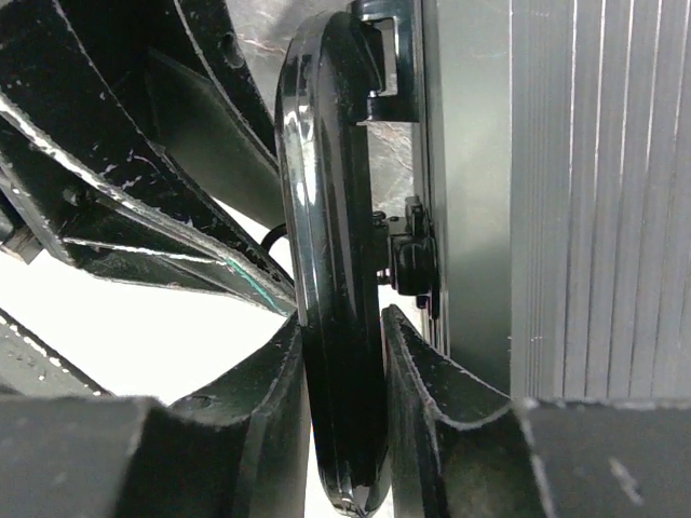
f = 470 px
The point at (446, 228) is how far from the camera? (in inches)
4.7 in

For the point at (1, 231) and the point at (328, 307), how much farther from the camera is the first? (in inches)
1.2 in

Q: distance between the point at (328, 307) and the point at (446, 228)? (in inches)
1.4 in

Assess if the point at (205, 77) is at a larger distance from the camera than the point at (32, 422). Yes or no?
yes

